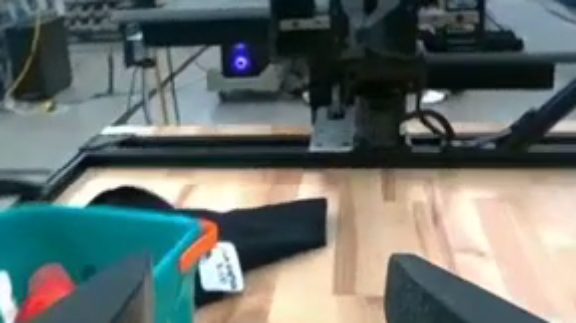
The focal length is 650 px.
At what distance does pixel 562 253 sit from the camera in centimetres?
58.6

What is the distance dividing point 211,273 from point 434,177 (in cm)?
33.2

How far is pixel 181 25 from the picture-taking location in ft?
3.615

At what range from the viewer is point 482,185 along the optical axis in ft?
2.374

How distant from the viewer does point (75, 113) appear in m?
3.775

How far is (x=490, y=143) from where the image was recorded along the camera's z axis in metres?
0.775

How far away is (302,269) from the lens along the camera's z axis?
55.2 centimetres

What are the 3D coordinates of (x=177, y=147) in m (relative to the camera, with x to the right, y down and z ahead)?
(-0.152, -0.019, 0.875)

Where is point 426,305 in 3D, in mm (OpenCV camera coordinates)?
(19, 20, 92)

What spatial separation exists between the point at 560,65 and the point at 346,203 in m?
0.507

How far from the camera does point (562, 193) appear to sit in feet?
2.287

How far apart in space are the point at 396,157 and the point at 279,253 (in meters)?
0.257

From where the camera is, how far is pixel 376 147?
0.793 metres

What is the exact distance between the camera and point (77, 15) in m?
4.382

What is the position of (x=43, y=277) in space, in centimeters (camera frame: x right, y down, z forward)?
(-17.7, 8.4, 45.2)

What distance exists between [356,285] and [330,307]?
1.47 inches
